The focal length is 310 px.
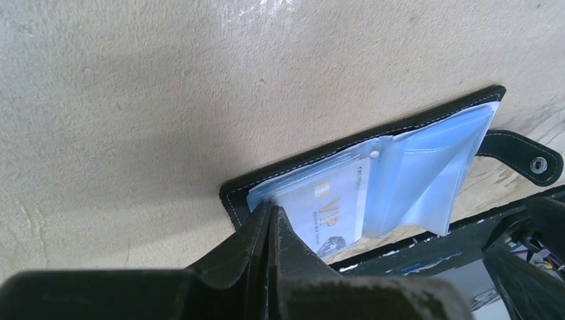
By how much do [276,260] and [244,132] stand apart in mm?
60

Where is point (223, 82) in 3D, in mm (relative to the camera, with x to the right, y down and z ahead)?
(-20, -27, 107)

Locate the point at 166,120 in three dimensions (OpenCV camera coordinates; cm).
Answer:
(-4.1, -1.4, 10.9)

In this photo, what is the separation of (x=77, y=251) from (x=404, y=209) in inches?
7.35

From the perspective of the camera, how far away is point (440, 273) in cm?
39.5

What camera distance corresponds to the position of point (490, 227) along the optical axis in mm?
346

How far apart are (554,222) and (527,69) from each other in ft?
0.298

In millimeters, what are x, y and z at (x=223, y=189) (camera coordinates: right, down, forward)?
(-27, 14, 143)

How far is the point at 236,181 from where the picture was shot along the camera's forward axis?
143mm

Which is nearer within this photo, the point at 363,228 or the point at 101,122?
the point at 101,122

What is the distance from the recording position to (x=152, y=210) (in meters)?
0.139

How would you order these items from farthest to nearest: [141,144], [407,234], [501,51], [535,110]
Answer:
[407,234], [535,110], [501,51], [141,144]

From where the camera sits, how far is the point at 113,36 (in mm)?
85

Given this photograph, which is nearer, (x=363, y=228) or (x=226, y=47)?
(x=226, y=47)

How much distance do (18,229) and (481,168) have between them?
282 millimetres

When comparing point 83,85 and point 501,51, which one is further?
point 501,51

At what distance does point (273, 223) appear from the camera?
0.115 meters

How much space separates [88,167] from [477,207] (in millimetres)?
325

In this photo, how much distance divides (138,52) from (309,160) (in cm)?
8.5

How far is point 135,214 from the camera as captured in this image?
0.449 feet

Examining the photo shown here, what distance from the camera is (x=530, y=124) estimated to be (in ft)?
0.697

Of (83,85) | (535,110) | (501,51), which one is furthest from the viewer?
(535,110)

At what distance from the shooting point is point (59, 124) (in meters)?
0.097
